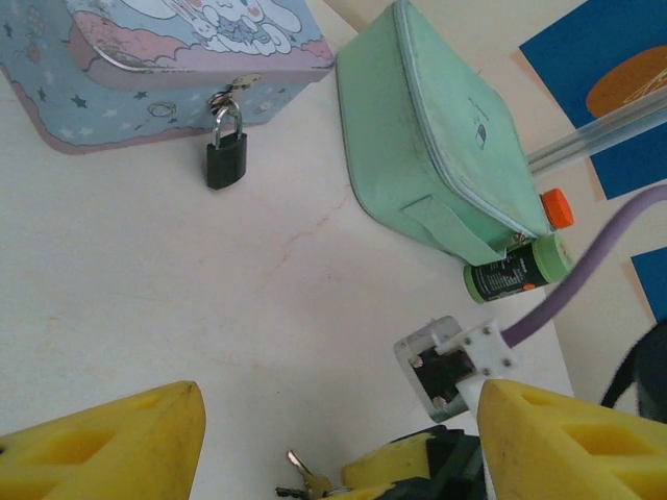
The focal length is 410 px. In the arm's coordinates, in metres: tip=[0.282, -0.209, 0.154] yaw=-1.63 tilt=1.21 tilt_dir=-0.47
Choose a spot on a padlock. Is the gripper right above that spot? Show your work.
Padlock: pixel (225, 155)
Spot straight below the gripper: (110, 448)
Offset right in the image ≈ 0.012 m
Offset up in the image ≈ 0.162 m
Image right, in the arm's axes = (cos(yaw), sin(yaw)) = (cos(-1.63), sin(-1.63)) = (-0.059, -0.998)
Image up, in the arm's axes = (-sin(yaw), cos(yaw)) = (0.998, -0.059)
Move = offset right · image right + offset up · image up = 0.012 · (-0.059, -0.998) + 0.162 · (0.998, -0.059) = (0.161, -0.022) m
Goal = tip + move = (0.282, -0.209) + (0.161, -0.022) = (0.443, -0.231) m
Length of the move = √(0.161² + (-0.022)²) = 0.162 m
Lined up (within 0.02 m)? 0.162 ≥ 0.02, so no
